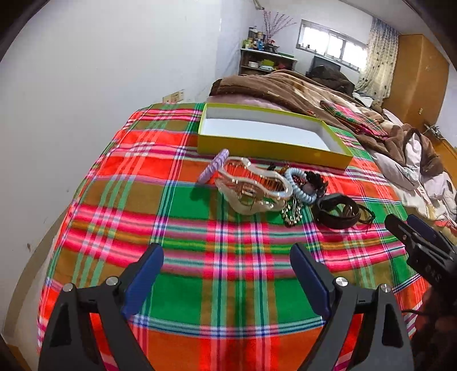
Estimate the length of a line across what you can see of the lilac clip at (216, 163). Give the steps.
Physical size: about 5.0 cm
Opposite edges: (200, 183), (228, 150)
Size in pixels = sqrt((228 - 200)^2 + (183 - 150)^2) = 43 px
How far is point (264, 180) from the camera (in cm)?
19.6
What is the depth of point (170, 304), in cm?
12.2
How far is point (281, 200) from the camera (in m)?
0.183
